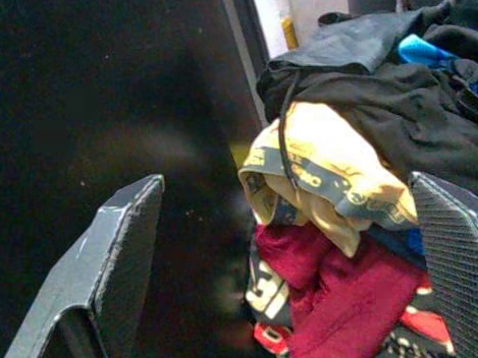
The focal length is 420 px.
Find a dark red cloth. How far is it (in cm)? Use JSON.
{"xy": [348, 301], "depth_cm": 37.5}
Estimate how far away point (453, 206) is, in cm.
8.9
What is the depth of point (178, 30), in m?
0.43
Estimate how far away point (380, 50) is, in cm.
37.3
